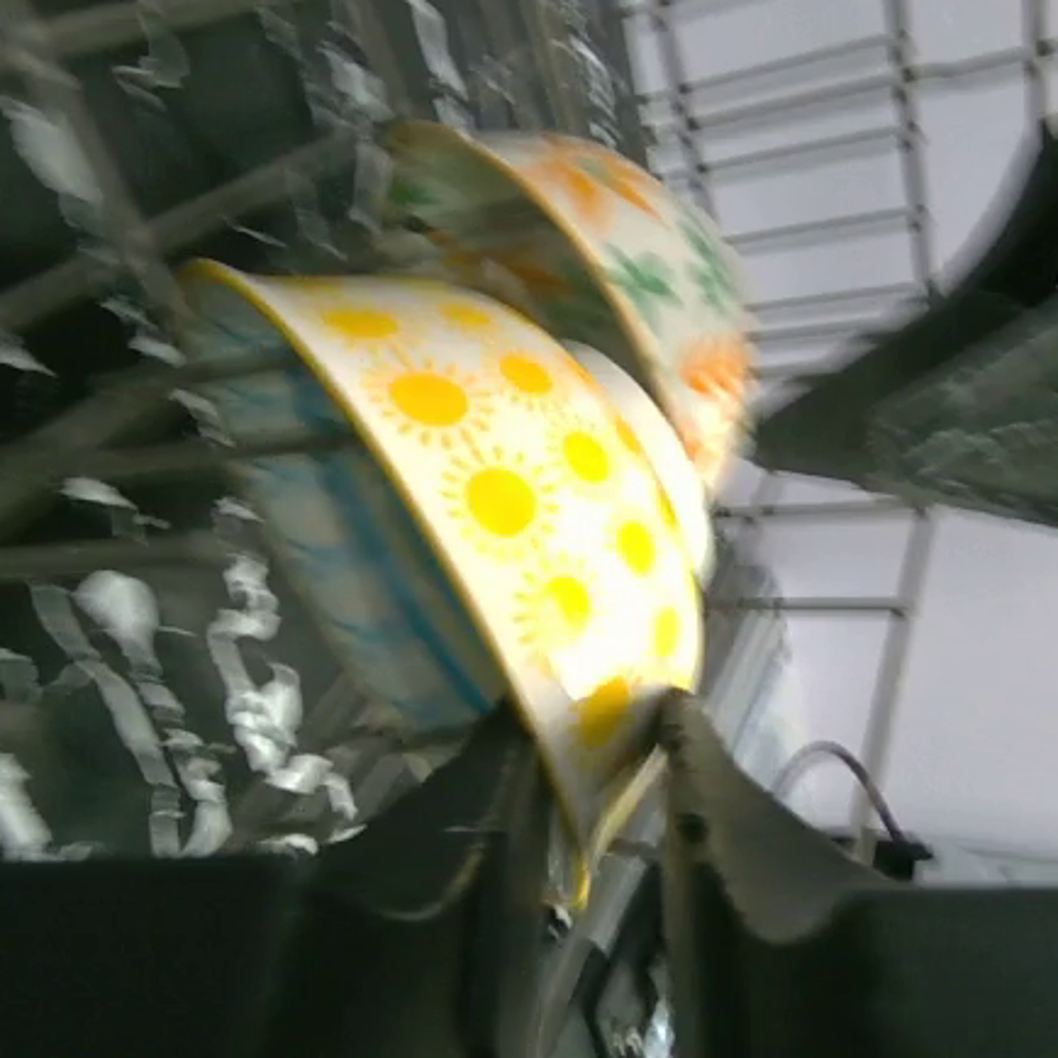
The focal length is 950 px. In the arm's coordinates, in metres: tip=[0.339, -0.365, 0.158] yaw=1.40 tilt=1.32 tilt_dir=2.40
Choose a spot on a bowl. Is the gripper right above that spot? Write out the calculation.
Bowl: pixel (488, 547)
Spot straight below the gripper: (9, 689)
Gap right in the picture ≈ -0.039 m (measured parallel to the ground, though from here the point appears right of the landing spot)
Gap up in the picture ≈ 0.021 m
Picture right, in the arm's axes = (cos(yaw), sin(yaw)) = (cos(1.40), sin(1.40)) = (0.170, 0.985)
Picture up, in the arm's axes = (-sin(yaw), cos(yaw)) = (-0.985, 0.170)
Move = gap right × picture right + gap up × picture up = -0.039 × (0.170, 0.985) + 0.021 × (-0.985, 0.170) = (-0.027, -0.035) m
New position = tip + move = (0.339, -0.365) + (-0.027, -0.035) = (0.312, -0.400) m
Distance to move = √((-0.027)² + (-0.035)²) = 0.044 m
Lined up (within 0.02 m)? 0.044 ≥ 0.02, so no
